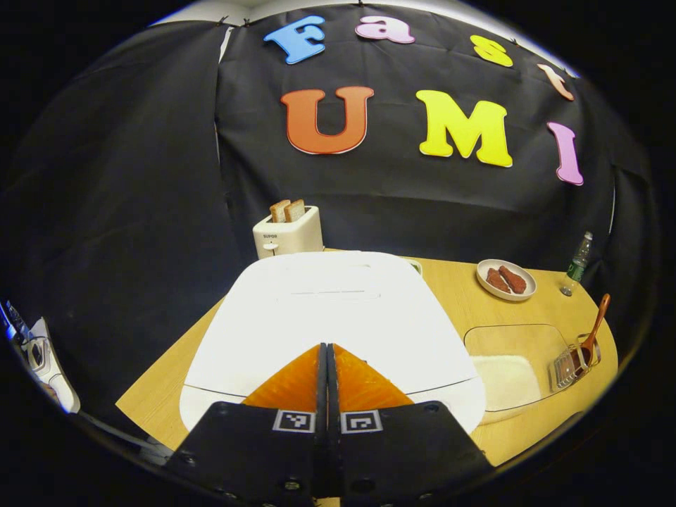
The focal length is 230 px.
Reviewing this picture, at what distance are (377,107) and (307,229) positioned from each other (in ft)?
1.600

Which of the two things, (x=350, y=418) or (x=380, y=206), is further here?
(x=380, y=206)

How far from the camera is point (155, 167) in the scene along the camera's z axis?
0.454m

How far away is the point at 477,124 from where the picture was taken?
0.489 m

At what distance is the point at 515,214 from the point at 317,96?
796 millimetres

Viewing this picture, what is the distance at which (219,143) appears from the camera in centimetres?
64.2

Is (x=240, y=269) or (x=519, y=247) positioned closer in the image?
(x=519, y=247)

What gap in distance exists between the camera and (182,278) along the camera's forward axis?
63.1 cm

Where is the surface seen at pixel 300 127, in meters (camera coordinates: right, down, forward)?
(-0.120, -0.465, 0.612)

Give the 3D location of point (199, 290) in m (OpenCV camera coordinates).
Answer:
(-0.504, 0.152, 0.698)

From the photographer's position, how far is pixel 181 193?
1.858ft

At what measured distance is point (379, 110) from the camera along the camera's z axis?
1.803 ft

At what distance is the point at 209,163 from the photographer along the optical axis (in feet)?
2.051

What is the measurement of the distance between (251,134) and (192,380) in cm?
79.3

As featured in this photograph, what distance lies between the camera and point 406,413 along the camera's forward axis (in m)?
0.061

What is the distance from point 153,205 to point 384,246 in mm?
767

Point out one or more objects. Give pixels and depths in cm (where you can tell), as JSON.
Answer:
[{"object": "toaster", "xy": [286, 232], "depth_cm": 46.2}, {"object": "bottle", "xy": [578, 267]}, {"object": "plate", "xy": [506, 280], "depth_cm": 45.3}, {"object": "cooker", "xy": [336, 317]}, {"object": "wire holder", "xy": [572, 361]}, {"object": "clear tray", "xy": [515, 355]}]

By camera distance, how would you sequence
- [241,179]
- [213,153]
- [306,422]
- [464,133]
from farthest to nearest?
[241,179] → [213,153] → [464,133] → [306,422]
